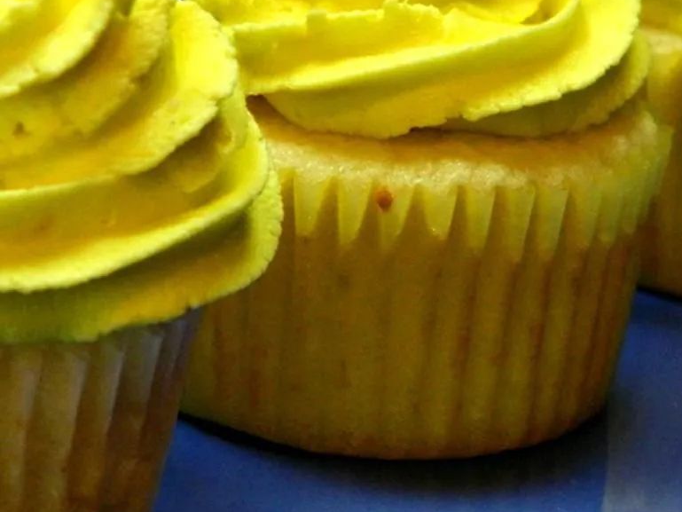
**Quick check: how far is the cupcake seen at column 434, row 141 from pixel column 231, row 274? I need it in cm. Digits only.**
5.2

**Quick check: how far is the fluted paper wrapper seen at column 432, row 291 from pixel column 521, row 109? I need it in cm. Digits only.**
2.8

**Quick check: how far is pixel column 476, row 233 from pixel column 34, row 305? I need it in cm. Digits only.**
7.8

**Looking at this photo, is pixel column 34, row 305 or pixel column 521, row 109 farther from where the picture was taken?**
pixel column 521, row 109

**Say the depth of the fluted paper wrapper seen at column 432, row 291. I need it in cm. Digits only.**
34.9

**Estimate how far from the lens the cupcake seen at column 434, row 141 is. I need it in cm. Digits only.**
34.6

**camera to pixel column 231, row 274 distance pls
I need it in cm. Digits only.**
30.2

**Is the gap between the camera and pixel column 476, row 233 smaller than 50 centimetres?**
Yes.

